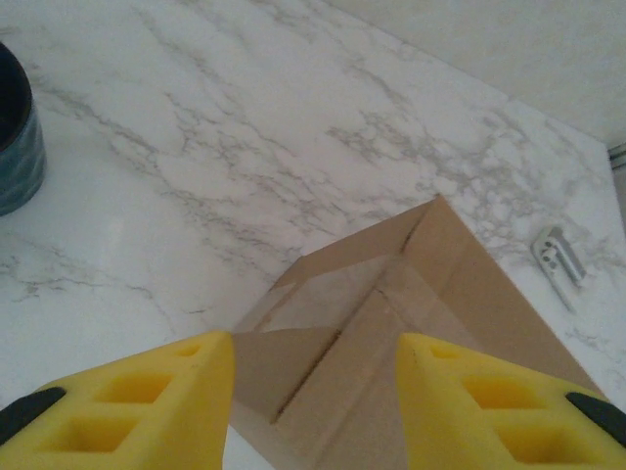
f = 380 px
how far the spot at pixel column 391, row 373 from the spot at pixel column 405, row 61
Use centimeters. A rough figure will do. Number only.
43

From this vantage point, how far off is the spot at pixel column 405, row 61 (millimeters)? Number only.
471

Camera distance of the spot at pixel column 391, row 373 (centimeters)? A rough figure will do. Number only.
15

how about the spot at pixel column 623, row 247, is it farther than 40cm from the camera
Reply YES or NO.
YES.

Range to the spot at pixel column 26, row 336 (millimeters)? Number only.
233

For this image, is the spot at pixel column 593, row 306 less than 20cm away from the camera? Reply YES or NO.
NO.

